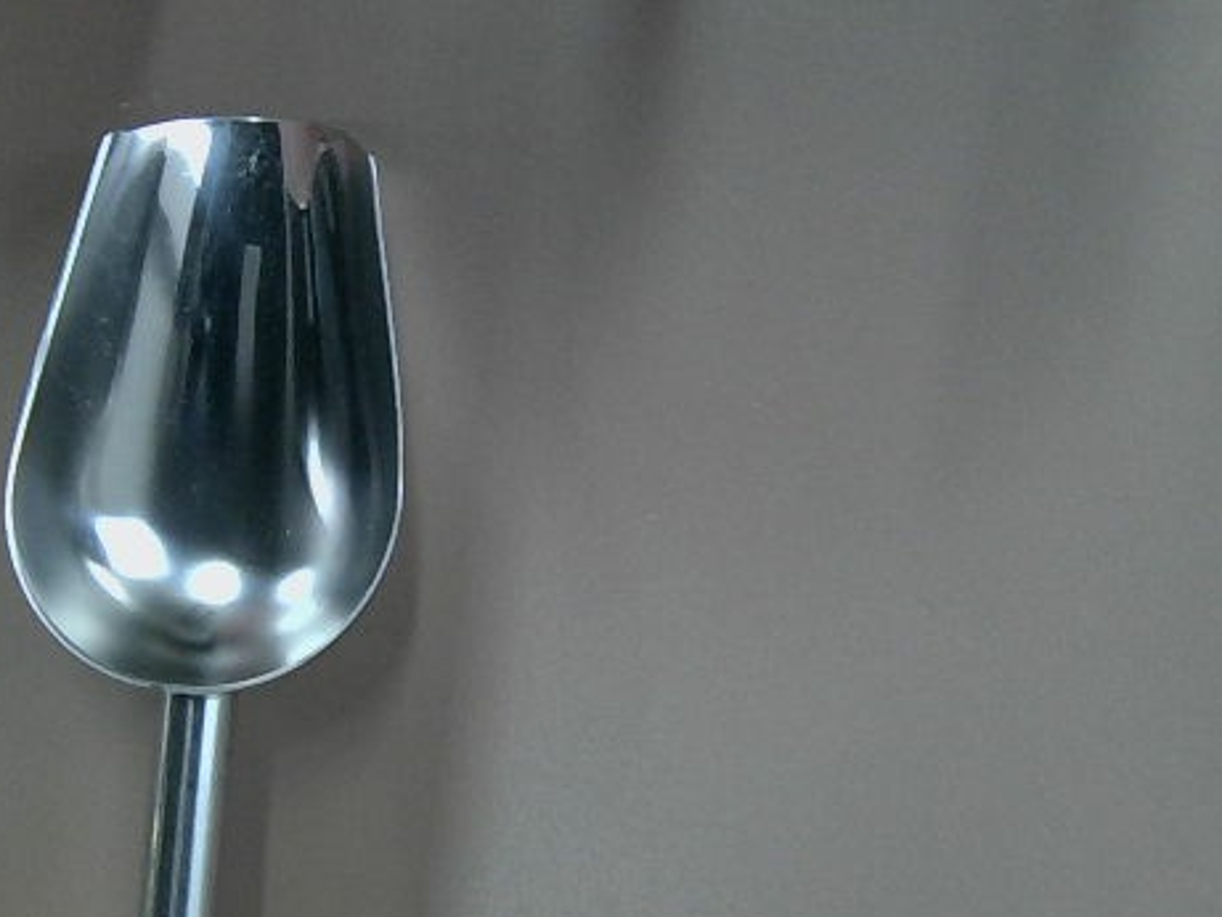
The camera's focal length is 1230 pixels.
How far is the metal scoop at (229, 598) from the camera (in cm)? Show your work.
Physical size ≈ 8.1 cm
Endpoints: (30, 598), (367, 598)
Size in the image = 367 - 30 = 337 px
Depth = focal length × physical size / size in the image = 1230 × 8.1 / 337 = 29.6 cm
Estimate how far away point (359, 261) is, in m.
0.307
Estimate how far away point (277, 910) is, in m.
0.350
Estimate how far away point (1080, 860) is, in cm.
33.2
